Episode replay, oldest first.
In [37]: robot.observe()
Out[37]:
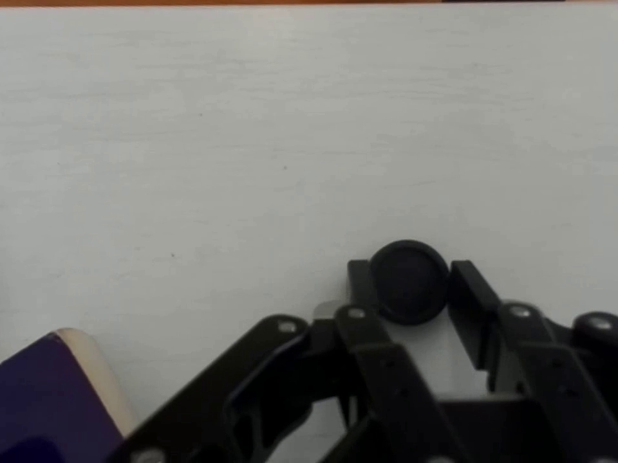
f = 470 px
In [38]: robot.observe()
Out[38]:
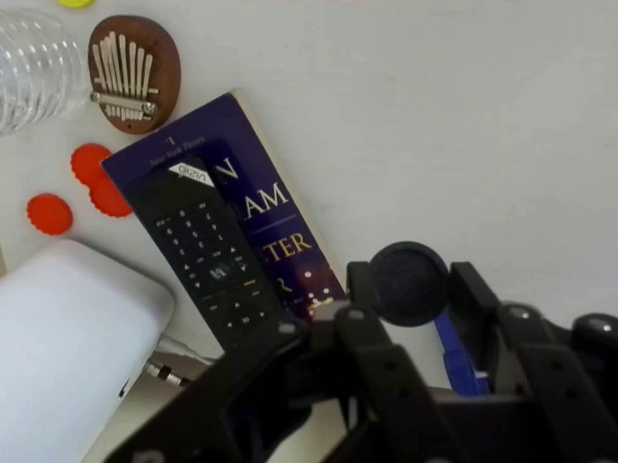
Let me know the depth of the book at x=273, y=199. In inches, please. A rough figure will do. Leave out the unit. 12
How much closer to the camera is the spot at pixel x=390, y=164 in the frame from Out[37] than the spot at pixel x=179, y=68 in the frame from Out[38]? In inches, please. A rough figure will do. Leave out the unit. 5
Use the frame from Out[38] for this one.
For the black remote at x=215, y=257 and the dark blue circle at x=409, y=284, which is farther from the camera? black remote
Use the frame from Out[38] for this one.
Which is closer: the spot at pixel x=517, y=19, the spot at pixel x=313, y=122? spot at pixel x=517, y=19
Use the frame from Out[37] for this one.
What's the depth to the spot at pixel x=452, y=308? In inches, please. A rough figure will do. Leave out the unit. 6
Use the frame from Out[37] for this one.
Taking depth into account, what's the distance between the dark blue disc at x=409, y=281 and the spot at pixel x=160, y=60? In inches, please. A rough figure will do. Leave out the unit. 5
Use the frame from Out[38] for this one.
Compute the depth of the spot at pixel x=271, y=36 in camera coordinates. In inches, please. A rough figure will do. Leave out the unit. 11
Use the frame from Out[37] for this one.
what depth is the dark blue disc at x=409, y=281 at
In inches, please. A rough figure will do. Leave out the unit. 7
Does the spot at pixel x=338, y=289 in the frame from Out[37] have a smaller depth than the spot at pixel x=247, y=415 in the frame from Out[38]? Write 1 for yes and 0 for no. 0
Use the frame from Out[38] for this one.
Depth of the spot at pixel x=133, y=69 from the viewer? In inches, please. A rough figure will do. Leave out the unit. 11
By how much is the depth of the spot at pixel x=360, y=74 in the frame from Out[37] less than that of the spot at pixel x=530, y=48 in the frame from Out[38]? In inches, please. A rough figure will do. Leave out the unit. 3
